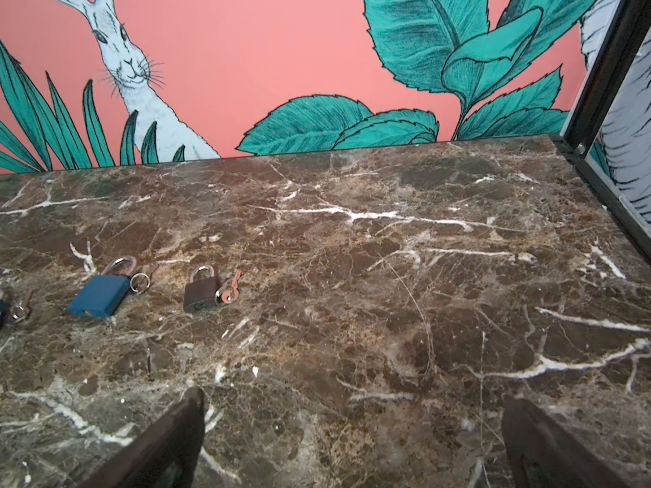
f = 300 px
how much to nudge the hand left or right for the dark grey padlock at x=200, y=291
a) right: 14.7 cm
b) left: 14.7 cm
b
How far should the hand move laterally to line up with the larger blue padlock at x=101, y=294?
a) left: 25.0 cm
b) right: 25.0 cm
a
Along the direction of approach, how far does the dark grey padlock at x=200, y=291 lie ahead of the tips?
a) 189.0 cm
b) 40.6 cm
c) 87.6 cm
d) 18.8 cm
d
how far away is the larger blue padlock at x=101, y=294 from the camera in this shot
a) 30.6 cm
b) 16.7 cm
c) 9.1 cm
a
